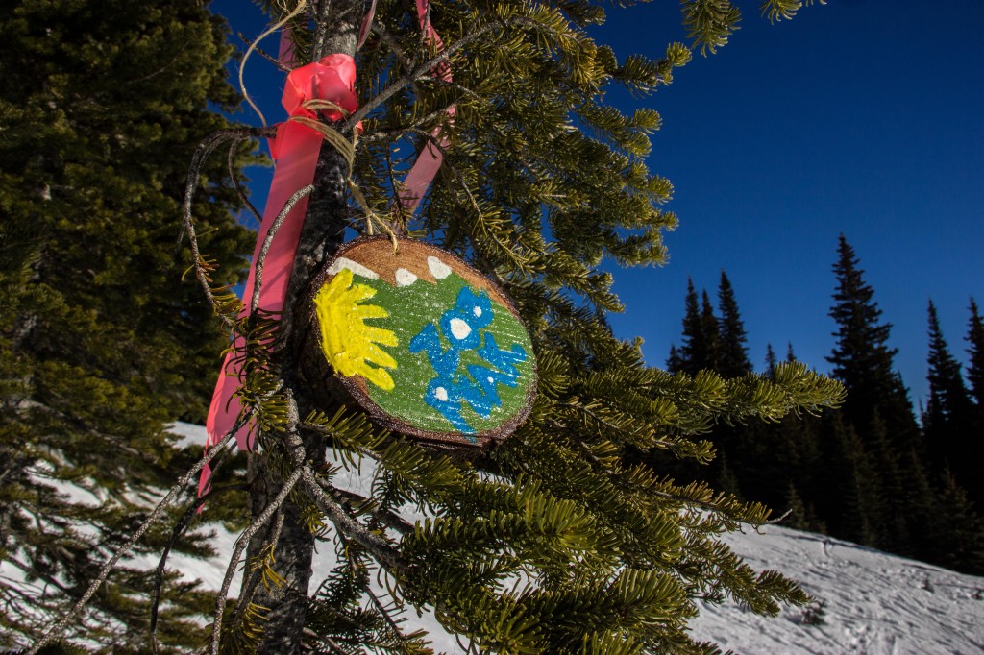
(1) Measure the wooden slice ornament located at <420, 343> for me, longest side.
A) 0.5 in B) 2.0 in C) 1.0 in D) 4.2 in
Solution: D
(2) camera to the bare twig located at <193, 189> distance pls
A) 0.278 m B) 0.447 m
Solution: A
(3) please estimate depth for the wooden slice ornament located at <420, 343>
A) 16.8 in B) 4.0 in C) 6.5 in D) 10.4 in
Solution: D
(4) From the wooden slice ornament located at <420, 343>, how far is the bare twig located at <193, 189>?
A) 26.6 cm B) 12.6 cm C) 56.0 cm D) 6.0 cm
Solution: B
